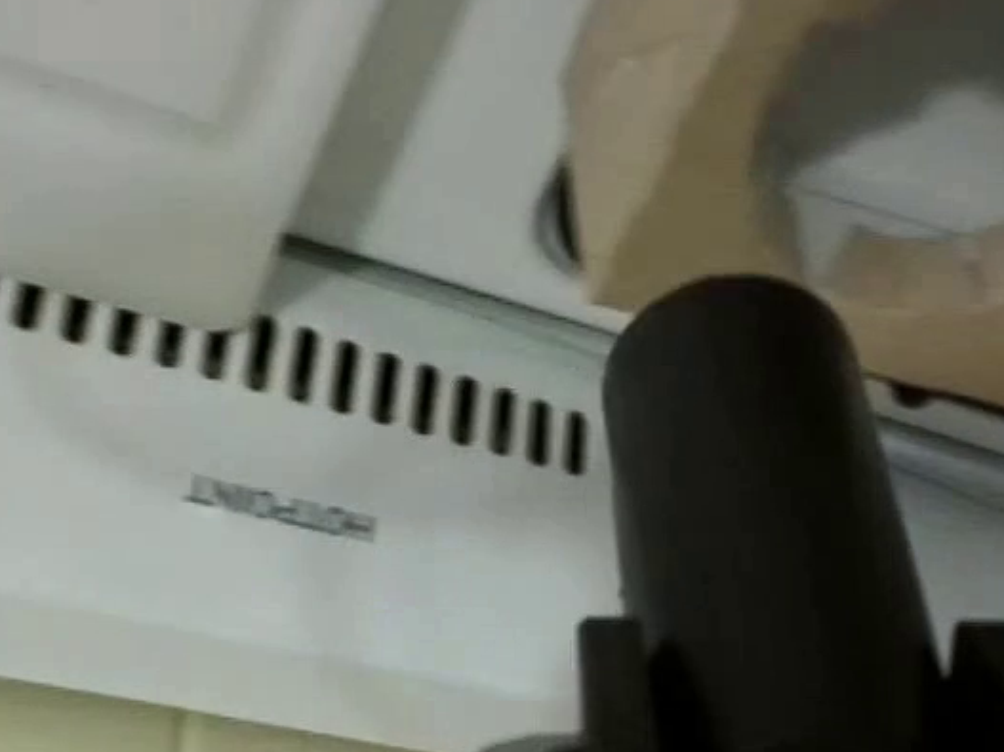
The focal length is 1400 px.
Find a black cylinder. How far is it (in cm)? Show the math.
Pixel: (766, 570)
Endpoints: (620, 551), (898, 515)
Apparent size = √((898 - 620)² + (551 - 515)²) = 280 px
True size ≈ 3.6 cm
Depth = focal length × true size / apparent size = 1400 × 3.6 / 280 = 18.0 cm
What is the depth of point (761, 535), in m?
0.17
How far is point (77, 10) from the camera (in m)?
0.27
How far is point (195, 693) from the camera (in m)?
0.33
